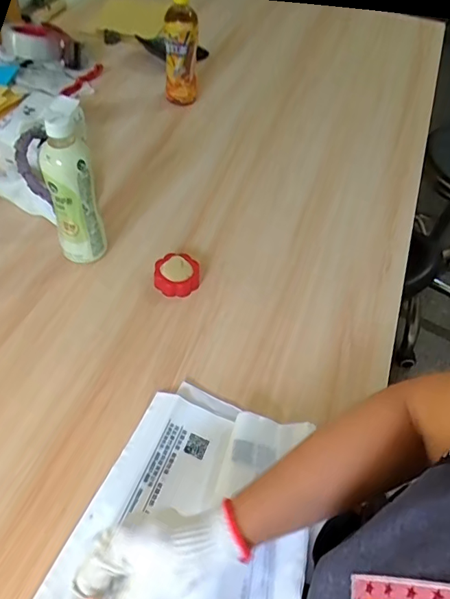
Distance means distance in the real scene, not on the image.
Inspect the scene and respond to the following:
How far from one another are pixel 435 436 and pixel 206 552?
203 millimetres

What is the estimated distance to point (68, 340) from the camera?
61.2cm

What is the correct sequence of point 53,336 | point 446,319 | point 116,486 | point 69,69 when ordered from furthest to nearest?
point 446,319 → point 69,69 → point 53,336 → point 116,486

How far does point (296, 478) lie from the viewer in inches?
16.07

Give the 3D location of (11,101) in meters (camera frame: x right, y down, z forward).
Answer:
(-0.400, -0.371, 0.891)

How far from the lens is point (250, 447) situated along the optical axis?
514 mm

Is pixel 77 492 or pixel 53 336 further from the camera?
pixel 53 336

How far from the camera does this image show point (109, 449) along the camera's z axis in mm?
536

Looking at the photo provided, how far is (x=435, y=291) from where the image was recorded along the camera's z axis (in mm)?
1593

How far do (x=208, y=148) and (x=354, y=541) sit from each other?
0.88 m

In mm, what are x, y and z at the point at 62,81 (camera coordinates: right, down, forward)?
(-335, -451, 981)

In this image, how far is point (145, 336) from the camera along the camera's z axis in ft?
2.07

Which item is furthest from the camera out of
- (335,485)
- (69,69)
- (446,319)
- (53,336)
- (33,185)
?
(446,319)

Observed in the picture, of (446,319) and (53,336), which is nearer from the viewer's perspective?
(53,336)

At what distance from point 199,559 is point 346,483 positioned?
0.445 feet

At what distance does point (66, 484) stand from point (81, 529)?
5.3 cm

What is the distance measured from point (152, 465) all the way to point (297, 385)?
20.8cm

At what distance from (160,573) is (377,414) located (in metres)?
0.22

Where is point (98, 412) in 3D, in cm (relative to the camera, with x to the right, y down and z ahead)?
(-14.8, 13.2, 55.6)

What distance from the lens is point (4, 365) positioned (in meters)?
0.58

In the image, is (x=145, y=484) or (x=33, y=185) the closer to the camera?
(x=145, y=484)

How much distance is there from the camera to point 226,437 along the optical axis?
0.52m

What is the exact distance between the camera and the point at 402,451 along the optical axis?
0.39 m
